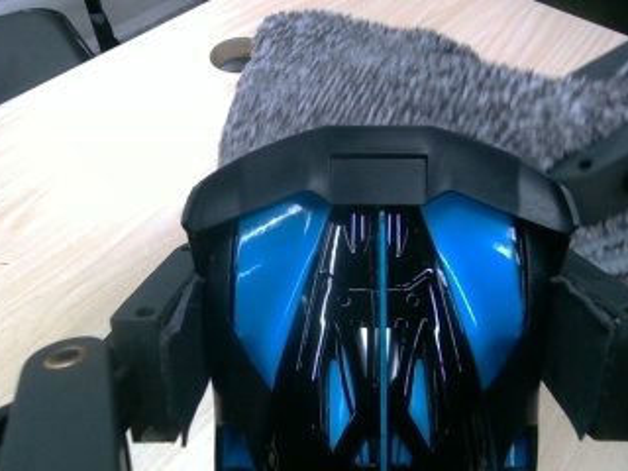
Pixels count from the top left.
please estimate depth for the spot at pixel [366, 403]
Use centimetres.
7.1
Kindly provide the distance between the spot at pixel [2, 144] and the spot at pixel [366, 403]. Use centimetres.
32.9
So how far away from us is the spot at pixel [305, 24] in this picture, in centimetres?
13.5
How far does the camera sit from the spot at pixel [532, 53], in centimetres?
35.4
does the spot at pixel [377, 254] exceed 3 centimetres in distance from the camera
Yes.
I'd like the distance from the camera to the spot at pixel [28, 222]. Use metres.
0.259
